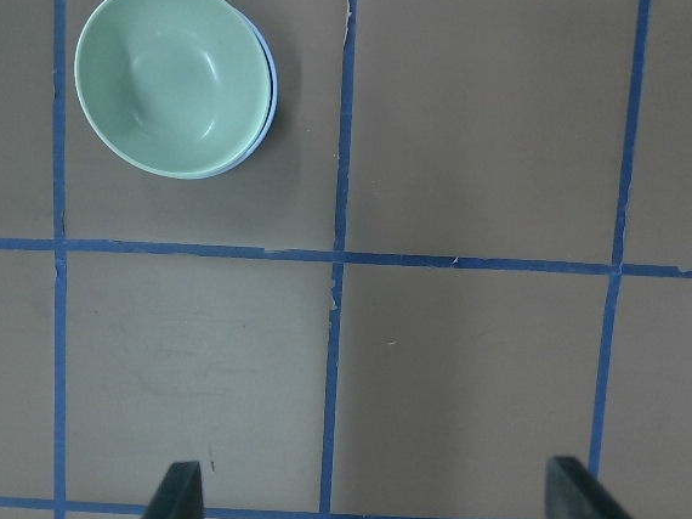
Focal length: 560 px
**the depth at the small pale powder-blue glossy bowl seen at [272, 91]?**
17.0 inches

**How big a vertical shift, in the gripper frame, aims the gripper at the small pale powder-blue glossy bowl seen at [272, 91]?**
up 6.4 inches

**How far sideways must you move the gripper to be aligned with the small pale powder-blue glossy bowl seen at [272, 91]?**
left 2.2 inches

